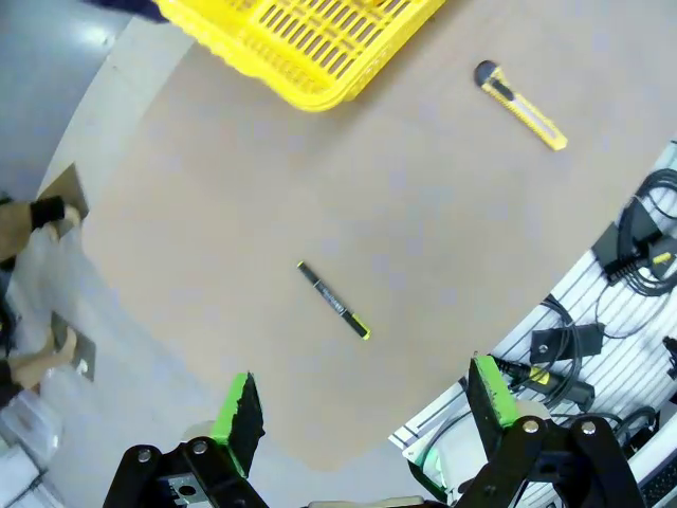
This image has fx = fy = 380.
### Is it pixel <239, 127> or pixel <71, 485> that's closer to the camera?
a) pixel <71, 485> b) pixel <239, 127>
b) pixel <239, 127>

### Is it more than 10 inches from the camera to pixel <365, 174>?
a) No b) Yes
b) Yes

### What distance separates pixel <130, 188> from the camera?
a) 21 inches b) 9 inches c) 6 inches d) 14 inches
a) 21 inches

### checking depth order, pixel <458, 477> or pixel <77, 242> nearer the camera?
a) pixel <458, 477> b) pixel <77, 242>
a) pixel <458, 477>

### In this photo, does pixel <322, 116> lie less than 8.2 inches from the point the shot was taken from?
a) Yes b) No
b) No

